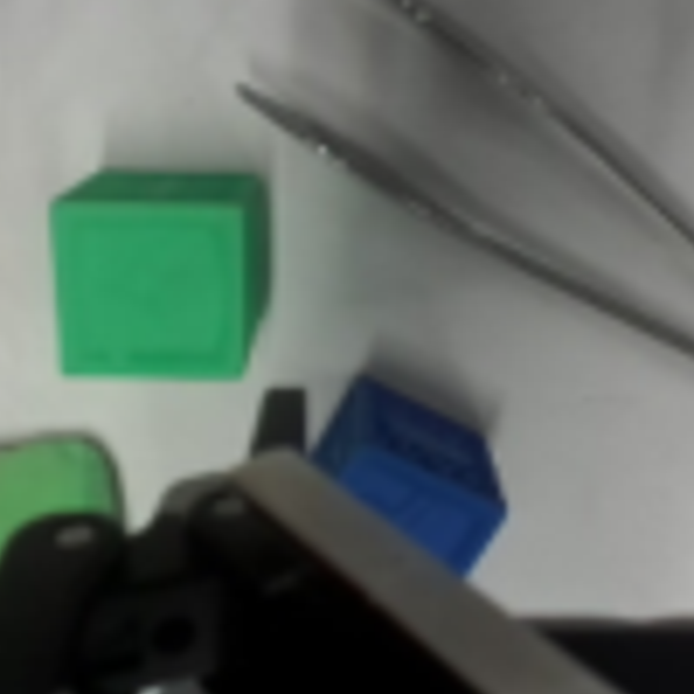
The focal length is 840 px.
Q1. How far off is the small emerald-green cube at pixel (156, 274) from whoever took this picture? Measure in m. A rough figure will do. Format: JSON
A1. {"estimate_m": 0.25}

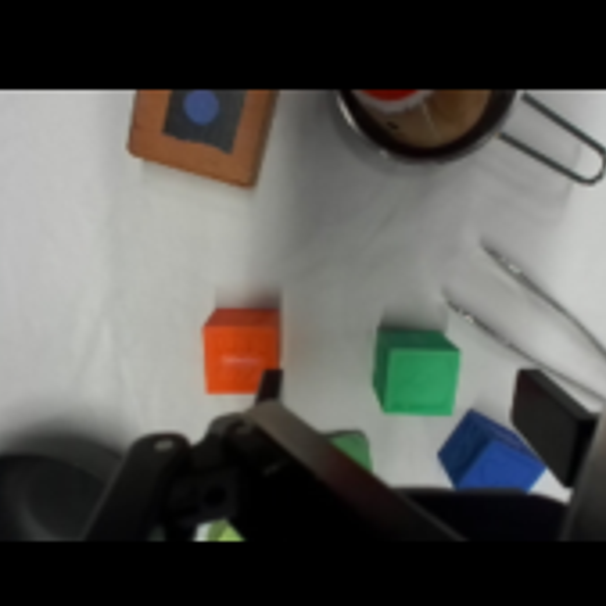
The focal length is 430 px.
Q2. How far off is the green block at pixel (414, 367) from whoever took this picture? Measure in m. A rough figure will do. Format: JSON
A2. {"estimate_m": 0.33}

